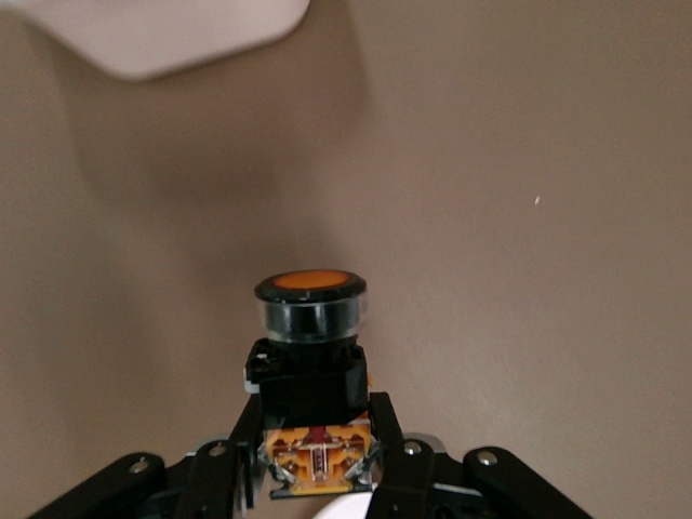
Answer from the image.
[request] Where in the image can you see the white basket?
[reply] I don't see a white basket.
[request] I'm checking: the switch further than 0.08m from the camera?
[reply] Yes
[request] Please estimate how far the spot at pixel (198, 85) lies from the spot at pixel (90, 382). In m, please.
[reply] 0.26m
